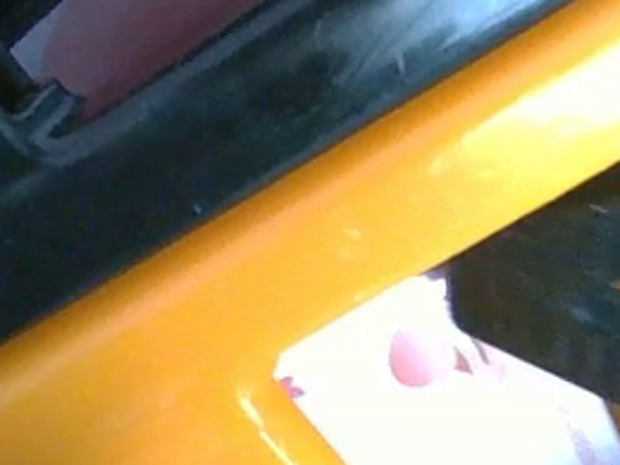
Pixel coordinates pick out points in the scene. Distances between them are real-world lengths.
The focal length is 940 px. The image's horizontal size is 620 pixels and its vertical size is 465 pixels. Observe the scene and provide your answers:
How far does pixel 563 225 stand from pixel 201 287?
0.154ft

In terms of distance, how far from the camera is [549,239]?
0.323 ft

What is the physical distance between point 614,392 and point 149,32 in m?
0.067

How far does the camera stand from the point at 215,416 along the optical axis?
0.227ft

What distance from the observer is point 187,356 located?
0.215ft

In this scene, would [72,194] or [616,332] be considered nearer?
[72,194]

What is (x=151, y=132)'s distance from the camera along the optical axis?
0.191ft

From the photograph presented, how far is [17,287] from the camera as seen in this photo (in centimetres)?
6.0

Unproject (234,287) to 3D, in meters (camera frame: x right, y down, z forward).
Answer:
(-0.005, 0.004, 0.064)

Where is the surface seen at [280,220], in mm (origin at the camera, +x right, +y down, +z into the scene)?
(-2, -1, 62)

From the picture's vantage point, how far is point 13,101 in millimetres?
60

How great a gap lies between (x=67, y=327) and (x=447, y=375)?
0.251 feet

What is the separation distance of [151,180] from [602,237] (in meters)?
0.053

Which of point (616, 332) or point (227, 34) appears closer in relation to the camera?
point (227, 34)

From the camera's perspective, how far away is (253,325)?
0.215 ft

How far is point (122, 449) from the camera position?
68 mm

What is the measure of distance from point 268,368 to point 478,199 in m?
0.019

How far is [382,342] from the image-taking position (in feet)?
0.403

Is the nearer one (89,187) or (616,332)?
(89,187)

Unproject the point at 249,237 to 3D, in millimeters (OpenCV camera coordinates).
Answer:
(-4, 0, 62)
